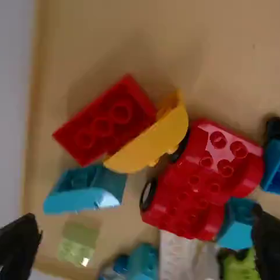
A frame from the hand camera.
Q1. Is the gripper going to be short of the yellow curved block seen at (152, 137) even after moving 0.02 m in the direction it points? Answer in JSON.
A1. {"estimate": true}

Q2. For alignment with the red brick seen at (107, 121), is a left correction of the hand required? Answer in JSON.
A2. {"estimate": true}

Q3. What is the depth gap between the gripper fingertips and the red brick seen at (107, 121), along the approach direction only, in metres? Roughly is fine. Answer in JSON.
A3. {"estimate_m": 0.06}

